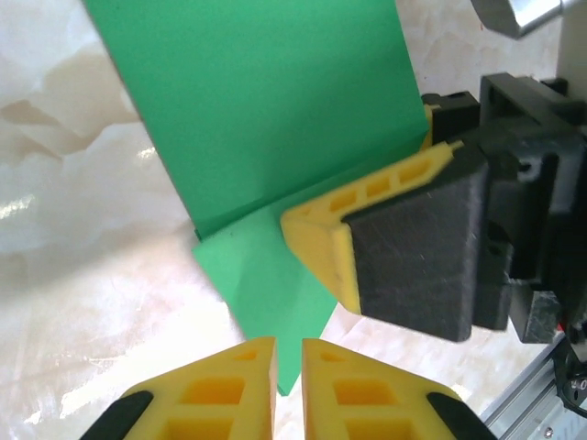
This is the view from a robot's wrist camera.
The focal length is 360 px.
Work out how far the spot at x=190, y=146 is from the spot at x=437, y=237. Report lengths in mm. 91 mm.
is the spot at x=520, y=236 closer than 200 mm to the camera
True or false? True.
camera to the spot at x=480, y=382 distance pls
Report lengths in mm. 259 mm.
